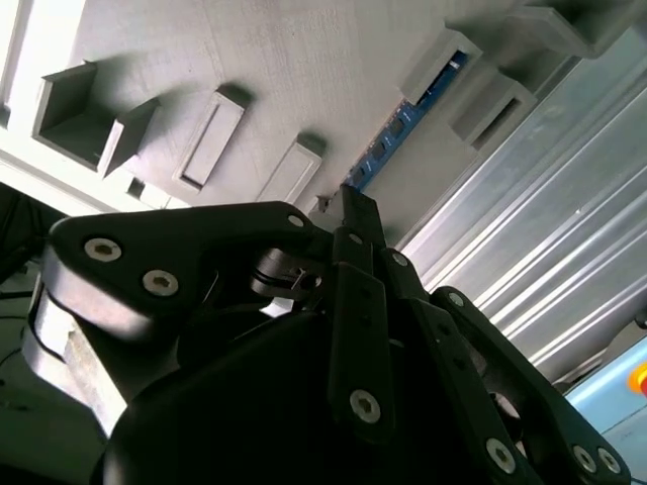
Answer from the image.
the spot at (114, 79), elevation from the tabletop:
0 centimetres
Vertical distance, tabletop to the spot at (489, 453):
18 centimetres
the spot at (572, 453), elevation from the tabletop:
17 centimetres
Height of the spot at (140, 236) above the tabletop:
14 centimetres
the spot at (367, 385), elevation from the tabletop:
17 centimetres
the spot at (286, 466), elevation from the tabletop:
18 centimetres
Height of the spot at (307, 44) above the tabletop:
0 centimetres
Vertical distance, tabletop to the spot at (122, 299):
16 centimetres
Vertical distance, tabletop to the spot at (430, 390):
16 centimetres
